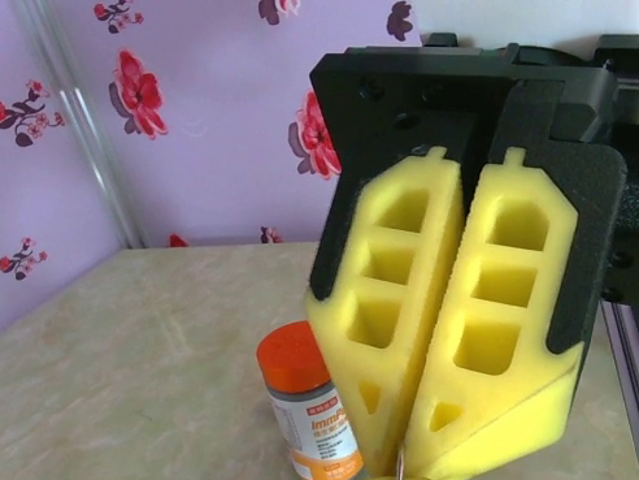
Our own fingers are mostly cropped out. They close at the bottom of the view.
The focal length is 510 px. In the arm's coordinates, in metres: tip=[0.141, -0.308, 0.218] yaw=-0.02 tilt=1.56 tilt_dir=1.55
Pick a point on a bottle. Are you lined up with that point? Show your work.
Bottle: at (325, 455)
Going straight down, the gripper lands at: (399, 471)
Offset right in the picture ≈ -0.075 m
Offset up in the picture ≈ 0.174 m
Picture right, in the arm's axes = (cos(yaw), sin(yaw)) = (cos(-0.02), sin(-0.02)) = (1.000, -0.020)
Picture up, in the arm's axes = (-sin(yaw), cos(yaw)) = (0.020, 1.000)
Move = offset right × picture right + offset up × picture up = -0.075 × (1.000, -0.020) + 0.174 × (0.020, 1.000) = (-0.072, 0.175) m
Target = tip + move = (0.141, -0.308) + (-0.072, 0.175) = (0.069, -0.133) m
Distance to move = √((-0.072)² + 0.175²) = 0.189 m
Lined up (within 0.02 m)? 0.189 ≥ 0.02, so no
